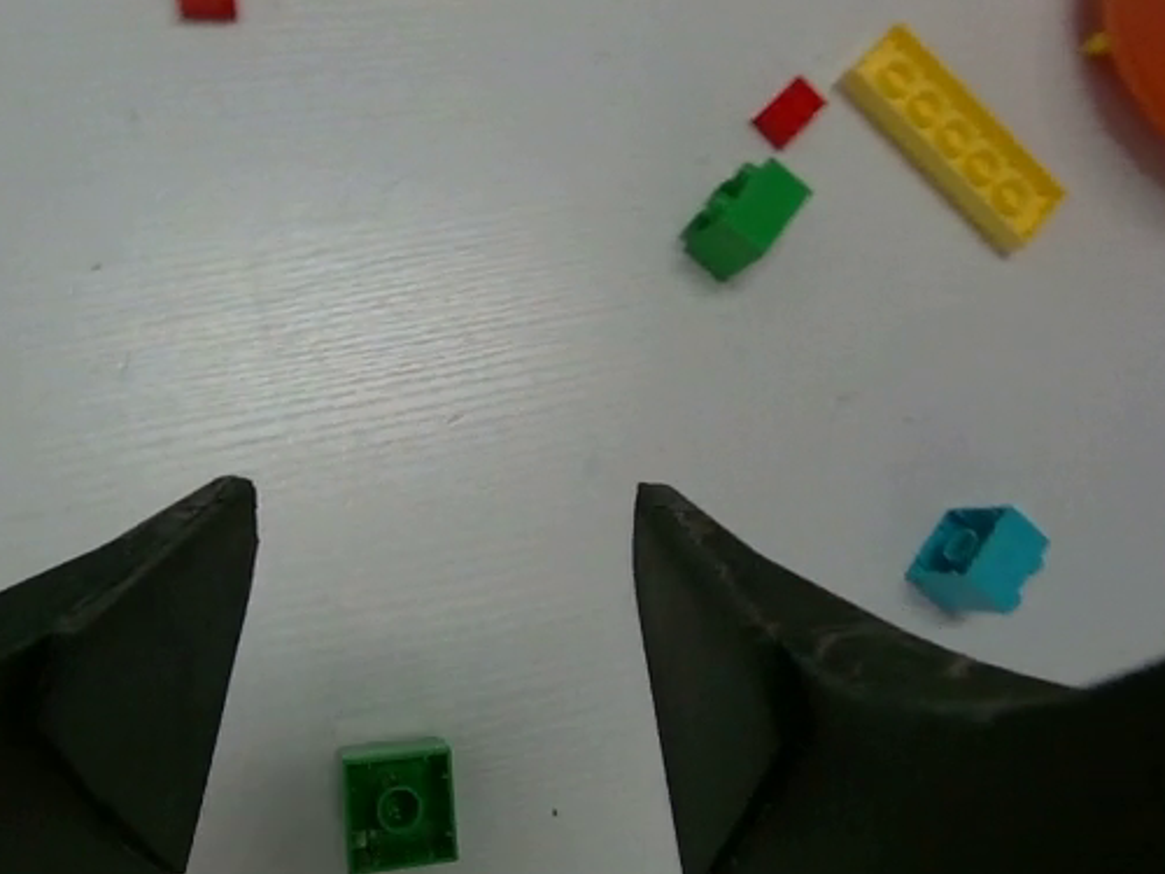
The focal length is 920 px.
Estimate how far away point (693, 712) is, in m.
0.118
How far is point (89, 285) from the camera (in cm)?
28.7
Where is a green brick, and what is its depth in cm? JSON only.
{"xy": [394, 784], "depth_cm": 26.2}
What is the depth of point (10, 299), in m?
0.281
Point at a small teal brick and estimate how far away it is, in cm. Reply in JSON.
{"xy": [982, 555], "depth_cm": 30.0}
